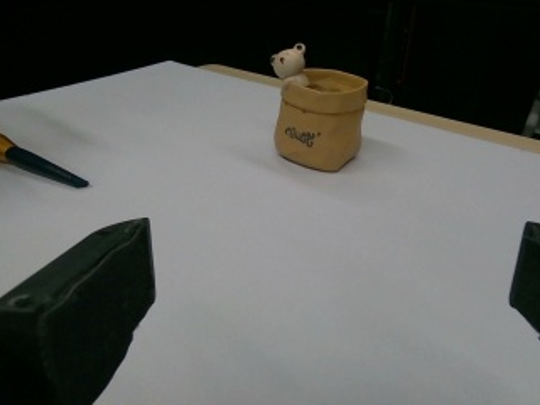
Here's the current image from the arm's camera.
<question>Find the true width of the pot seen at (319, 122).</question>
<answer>That'd be about 75 mm.</answer>
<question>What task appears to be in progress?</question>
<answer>The open gripper may be preparing to handle an item on the table, although the exact task is unclear.</answer>
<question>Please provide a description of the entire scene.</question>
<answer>A tan, sack-shaped pot with a small pale bear figure on its rim stands on a white surface. A dark, pointed object with an orange-yellow section lies at the left, and two dark gripper jaws are visible in the foreground. The background is very dark.</answer>
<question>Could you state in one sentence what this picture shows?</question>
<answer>The picture shows a gripper's view of a white tabletop holding a tan container decorated with a small bear figure, with part of a pointed object at the left.</answer>
